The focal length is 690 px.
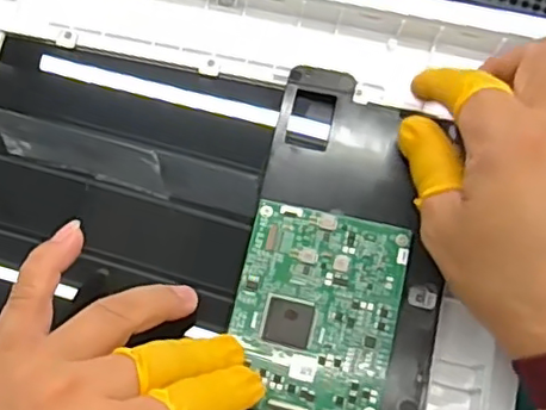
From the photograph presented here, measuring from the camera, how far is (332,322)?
0.31m

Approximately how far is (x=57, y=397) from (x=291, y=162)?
16.4 cm

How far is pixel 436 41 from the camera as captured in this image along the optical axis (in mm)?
368

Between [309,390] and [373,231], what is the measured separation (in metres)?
0.08

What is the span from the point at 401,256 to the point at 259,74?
11.6cm

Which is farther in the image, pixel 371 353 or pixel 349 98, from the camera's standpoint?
pixel 349 98

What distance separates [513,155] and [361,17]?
0.13m

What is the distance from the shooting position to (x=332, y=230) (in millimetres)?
322

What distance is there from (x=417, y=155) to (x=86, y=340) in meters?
0.17

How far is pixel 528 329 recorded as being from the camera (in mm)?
267

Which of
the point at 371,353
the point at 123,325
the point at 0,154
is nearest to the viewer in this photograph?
the point at 123,325

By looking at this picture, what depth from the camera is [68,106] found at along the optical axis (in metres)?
0.91

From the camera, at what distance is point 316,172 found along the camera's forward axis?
337mm

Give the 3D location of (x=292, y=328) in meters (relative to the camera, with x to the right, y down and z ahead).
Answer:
(0.008, 0.055, 0.305)

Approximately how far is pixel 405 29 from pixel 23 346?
241 mm

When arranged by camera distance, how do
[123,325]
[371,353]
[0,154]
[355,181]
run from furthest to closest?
[0,154], [355,181], [371,353], [123,325]

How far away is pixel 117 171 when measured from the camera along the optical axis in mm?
1048

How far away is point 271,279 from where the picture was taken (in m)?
0.31

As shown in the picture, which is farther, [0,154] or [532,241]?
[0,154]

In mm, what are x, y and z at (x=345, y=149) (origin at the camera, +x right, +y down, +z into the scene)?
(33, -26, 342)

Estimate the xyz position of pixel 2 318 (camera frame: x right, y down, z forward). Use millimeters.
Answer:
(-104, 44, 254)

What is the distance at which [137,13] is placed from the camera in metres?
0.36
